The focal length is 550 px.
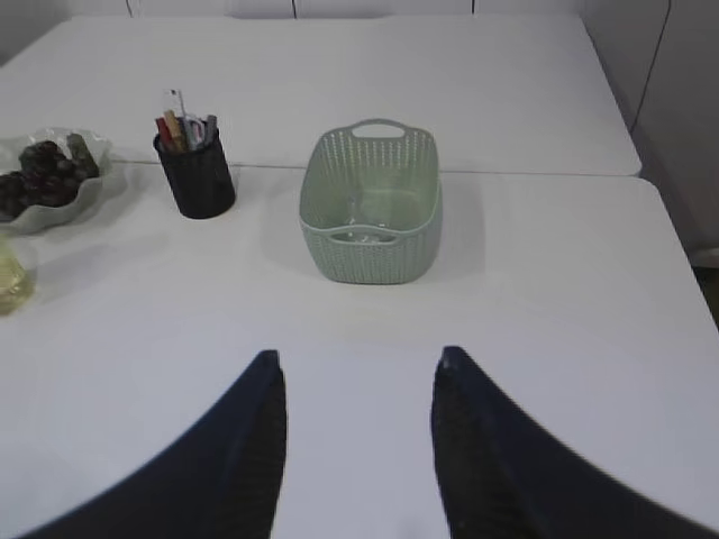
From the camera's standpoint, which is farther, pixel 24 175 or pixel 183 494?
pixel 24 175

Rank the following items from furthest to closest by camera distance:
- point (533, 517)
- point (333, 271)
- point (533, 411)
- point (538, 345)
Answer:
1. point (333, 271)
2. point (538, 345)
3. point (533, 411)
4. point (533, 517)

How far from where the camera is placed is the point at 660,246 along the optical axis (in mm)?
650

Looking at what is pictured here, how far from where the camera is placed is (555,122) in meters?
0.86

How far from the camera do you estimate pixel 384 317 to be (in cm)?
59.9

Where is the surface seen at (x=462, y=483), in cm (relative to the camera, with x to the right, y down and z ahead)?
(1.7, 4.0, 9.5)

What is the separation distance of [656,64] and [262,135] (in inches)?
34.69

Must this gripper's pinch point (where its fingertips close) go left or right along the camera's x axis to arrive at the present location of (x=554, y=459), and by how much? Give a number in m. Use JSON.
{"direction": "right", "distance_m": 0.028}

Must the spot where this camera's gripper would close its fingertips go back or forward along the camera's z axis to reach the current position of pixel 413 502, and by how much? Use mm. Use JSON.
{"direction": "forward", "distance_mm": 333}

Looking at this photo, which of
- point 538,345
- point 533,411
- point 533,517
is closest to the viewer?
point 533,517

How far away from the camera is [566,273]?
62.8cm

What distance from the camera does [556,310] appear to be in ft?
1.94

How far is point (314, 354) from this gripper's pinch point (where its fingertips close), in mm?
458

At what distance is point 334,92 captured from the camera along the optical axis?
0.98 m

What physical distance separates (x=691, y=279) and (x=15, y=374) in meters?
0.73

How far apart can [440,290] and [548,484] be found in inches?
21.90

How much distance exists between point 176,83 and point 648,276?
862mm

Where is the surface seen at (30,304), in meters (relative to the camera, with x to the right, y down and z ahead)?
(-0.385, 0.066, 0.647)

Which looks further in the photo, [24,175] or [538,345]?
[24,175]

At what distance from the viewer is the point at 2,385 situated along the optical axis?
56.7 cm

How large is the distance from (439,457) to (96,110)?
1.04 metres

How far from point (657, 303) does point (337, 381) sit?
347mm

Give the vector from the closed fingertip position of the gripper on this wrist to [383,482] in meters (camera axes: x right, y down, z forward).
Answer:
(0.020, 0.172, 0.346)

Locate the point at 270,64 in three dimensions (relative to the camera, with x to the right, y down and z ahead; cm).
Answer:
(-17.8, -35.8, 107.8)

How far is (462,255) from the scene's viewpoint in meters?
0.66

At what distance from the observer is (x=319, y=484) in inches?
18.51
